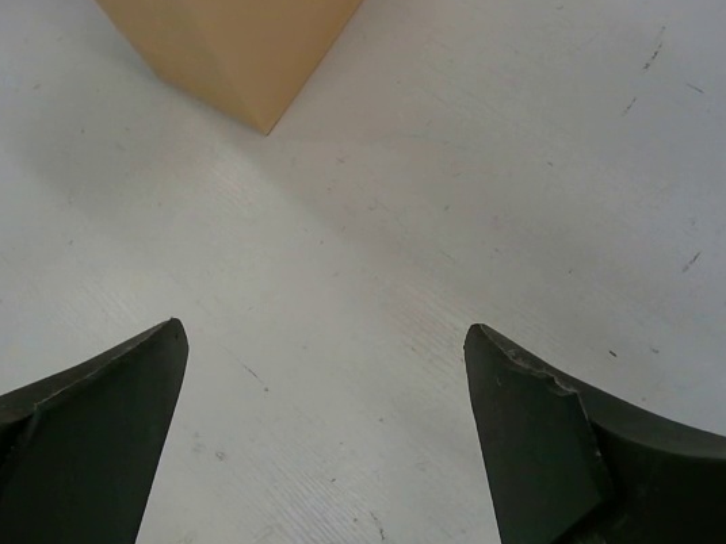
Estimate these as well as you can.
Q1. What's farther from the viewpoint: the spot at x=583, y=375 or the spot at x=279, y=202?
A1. Checking the spot at x=583, y=375 against the spot at x=279, y=202, the farther from the camera turns out to be the spot at x=279, y=202.

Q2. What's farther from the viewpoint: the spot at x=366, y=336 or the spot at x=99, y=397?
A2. Checking the spot at x=366, y=336 against the spot at x=99, y=397, the farther from the camera turns out to be the spot at x=366, y=336.

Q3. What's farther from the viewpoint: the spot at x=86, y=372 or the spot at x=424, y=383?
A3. Checking the spot at x=86, y=372 against the spot at x=424, y=383, the farther from the camera turns out to be the spot at x=424, y=383.

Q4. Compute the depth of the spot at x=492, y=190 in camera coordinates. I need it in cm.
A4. The range from the camera to the spot at x=492, y=190 is 33.2 cm.

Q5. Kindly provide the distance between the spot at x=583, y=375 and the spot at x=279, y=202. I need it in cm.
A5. The 3D distance between the spot at x=583, y=375 and the spot at x=279, y=202 comes to 21.3 cm.

